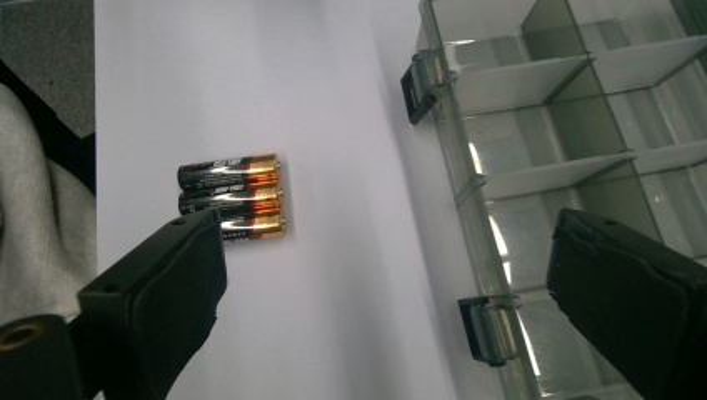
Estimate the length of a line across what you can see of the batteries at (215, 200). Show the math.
True span: about 5.0 cm
Edge pixels: (178, 204), (283, 194)
Span in the image = sqrt((283 - 178)^2 + (204 - 194)^2) = 105 px
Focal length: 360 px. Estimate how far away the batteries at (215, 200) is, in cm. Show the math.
Depth = focal length * true span / span in the image = 360 * 5.0 / 105 = 17.1 cm
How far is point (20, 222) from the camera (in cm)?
20.2
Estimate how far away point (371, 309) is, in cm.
17.4
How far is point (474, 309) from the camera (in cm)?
15.1
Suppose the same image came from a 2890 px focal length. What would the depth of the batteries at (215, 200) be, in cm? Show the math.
Depth = focal length * true span / span in the image = 2890 * 5.0 / 105 = 137.6 cm
